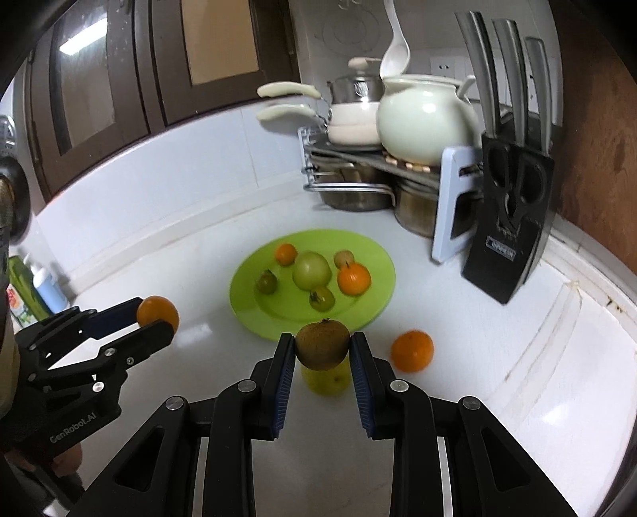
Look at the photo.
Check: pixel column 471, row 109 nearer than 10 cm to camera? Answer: No.
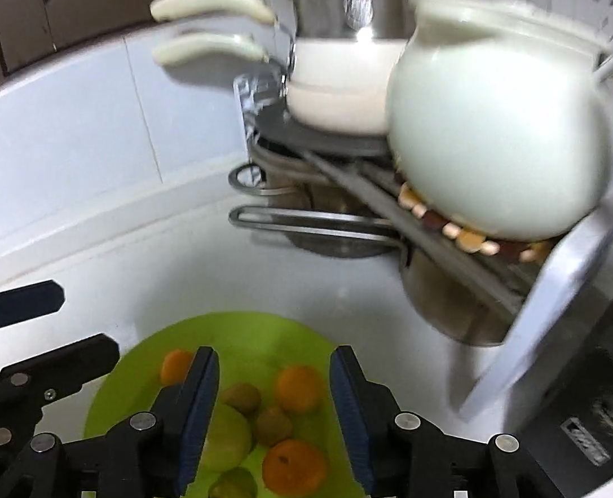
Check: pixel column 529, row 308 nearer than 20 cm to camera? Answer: Yes.
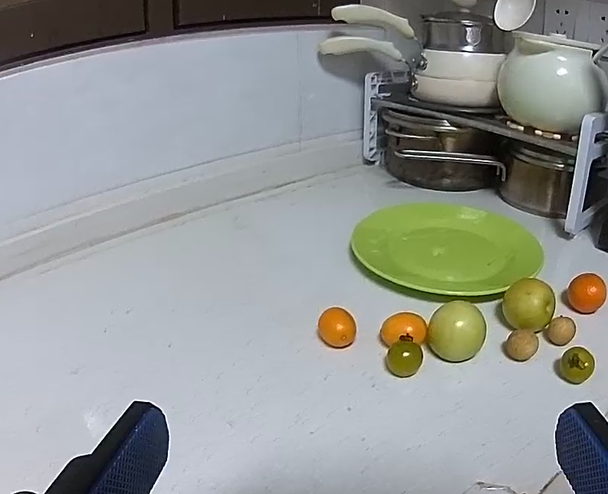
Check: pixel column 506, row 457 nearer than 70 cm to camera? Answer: Yes.
